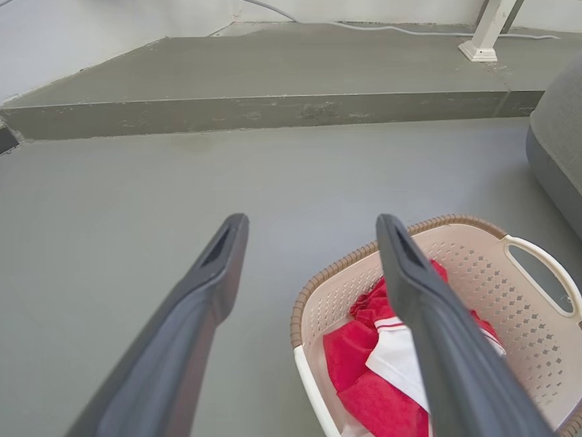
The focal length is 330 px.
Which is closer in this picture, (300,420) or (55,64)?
(300,420)

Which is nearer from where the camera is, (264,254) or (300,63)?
(264,254)

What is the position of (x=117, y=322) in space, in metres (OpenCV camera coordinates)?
(-0.232, 0.140, 0.442)

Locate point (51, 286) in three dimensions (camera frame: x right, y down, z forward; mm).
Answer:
(-342, 97, 467)

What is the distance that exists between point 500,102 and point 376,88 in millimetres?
300

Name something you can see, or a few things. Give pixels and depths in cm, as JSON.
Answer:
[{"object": "basket", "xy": [547, 370], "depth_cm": 34.1}, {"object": "raised concrete step", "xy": [274, 104], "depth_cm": 63.3}]

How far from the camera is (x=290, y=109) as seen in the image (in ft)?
2.122

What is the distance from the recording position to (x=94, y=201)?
21.87 inches

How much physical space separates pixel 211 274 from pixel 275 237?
17.40 inches

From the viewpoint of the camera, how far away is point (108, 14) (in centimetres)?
61.7

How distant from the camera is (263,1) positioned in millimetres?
790

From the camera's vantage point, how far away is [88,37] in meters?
0.613

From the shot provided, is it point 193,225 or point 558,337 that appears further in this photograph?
point 193,225

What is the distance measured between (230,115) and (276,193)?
196mm

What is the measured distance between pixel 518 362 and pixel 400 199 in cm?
29.8

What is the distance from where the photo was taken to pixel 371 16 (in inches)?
33.83

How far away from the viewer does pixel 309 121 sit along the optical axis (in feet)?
2.213

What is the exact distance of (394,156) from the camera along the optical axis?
25.26 inches
